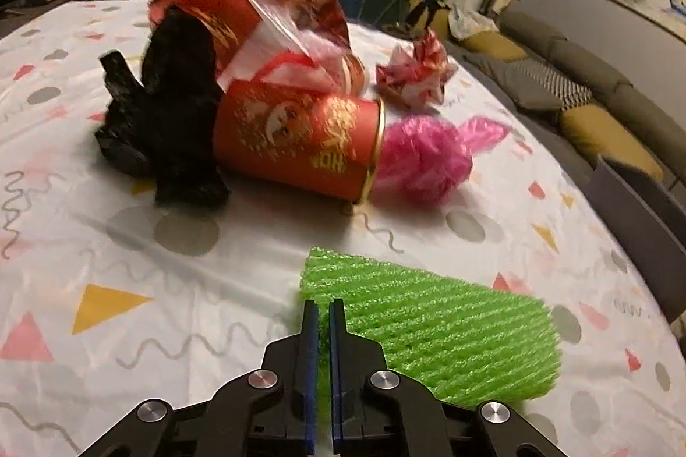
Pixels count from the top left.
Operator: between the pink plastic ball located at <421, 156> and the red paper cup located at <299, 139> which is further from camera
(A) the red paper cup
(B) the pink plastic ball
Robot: B
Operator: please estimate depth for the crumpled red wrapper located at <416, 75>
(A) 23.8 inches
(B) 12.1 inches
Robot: B
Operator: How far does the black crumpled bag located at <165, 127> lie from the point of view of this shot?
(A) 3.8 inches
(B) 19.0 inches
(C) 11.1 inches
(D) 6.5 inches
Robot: D
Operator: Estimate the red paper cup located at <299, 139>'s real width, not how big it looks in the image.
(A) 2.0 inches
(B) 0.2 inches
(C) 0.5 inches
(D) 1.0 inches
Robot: A
